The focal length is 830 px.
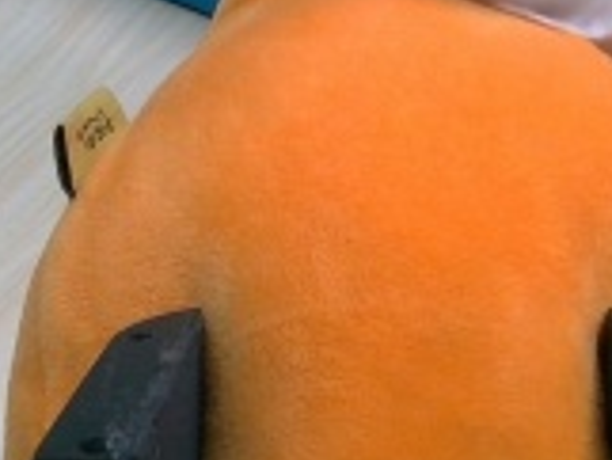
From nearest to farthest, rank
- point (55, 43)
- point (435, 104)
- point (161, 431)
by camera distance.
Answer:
point (161, 431), point (435, 104), point (55, 43)

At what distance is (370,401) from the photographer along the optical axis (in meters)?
0.09

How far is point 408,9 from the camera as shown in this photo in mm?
107

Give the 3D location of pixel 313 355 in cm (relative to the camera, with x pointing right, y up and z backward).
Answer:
(0.1, -1.3, -8.7)

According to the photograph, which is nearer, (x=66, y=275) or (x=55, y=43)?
(x=66, y=275)

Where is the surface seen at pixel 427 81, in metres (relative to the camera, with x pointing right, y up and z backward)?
(0.014, 0.017, -0.100)

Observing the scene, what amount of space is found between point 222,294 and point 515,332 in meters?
0.03

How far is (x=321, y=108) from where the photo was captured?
9.8cm

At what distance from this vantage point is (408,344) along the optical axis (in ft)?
0.28

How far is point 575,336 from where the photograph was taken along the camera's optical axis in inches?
3.53

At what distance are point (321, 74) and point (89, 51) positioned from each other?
229mm

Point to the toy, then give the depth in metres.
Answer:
[420, 245], 0.089 metres

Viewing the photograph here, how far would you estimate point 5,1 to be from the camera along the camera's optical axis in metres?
0.33

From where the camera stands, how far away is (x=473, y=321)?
87 mm

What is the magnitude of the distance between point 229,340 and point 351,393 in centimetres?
1.5

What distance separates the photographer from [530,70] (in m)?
0.10

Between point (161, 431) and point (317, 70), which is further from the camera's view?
point (317, 70)
